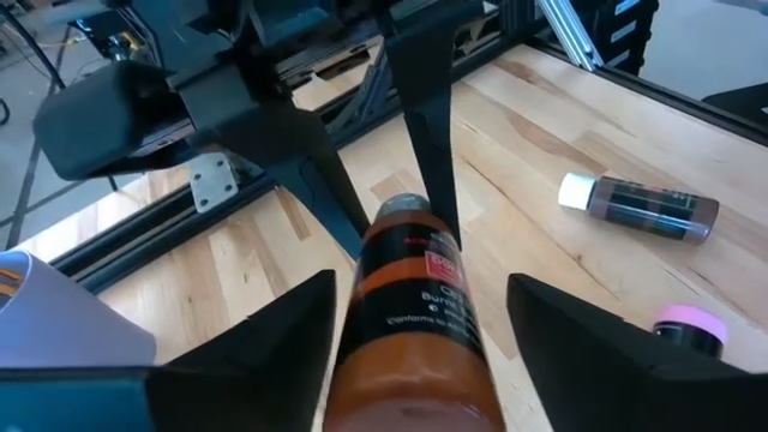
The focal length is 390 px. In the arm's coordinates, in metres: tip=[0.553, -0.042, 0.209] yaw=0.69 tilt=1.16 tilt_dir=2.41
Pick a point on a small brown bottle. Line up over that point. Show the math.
Small brown bottle: pixel (676, 215)
Where the gripper would land: (423, 287)
Offset right in the image: about 0.148 m
Offset up in the image: about 0.127 m
Image right, in the arm's axes = (cos(yaw), sin(yaw)) = (cos(0.69), sin(0.69)) = (0.771, 0.637)
Image up, in the arm's axes = (-sin(yaw), cos(yaw)) = (-0.637, 0.771)
Move = offset right * image right + offset up * image up = 0.148 * (0.771, 0.637) + 0.127 * (-0.637, 0.771) = (0.033, 0.192) m
New position = tip + move = (0.553, -0.042) + (0.033, 0.192) = (0.586, 0.150) m
Distance to move = sqrt(0.033^2 + 0.192^2) = 0.195 m
Lined up to begin with (within 0.02 m)? 0.195 >= 0.02, so no
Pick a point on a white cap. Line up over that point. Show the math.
White cap: pixel (577, 185)
Where the gripper would land: (423, 287)
Offset right in the image: about 0.097 m
Offset up in the image: about 0.171 m
Image right, in the arm's axes = (cos(yaw), sin(yaw)) = (cos(0.69), sin(0.69)) = (0.771, 0.637)
Image up, in the arm's axes = (-sin(yaw), cos(yaw)) = (-0.637, 0.771)
Move = offset right * image right + offset up * image up = 0.097 * (0.771, 0.637) + 0.171 * (-0.637, 0.771) = (-0.034, 0.194) m
New position = tip + move = (0.553, -0.042) + (-0.034, 0.194) = (0.519, 0.152) m
Distance to move = sqrt((-0.034)^2 + 0.194^2) = 0.197 m
Lined up to begin with (within 0.02 m)? 0.197 >= 0.02, so no
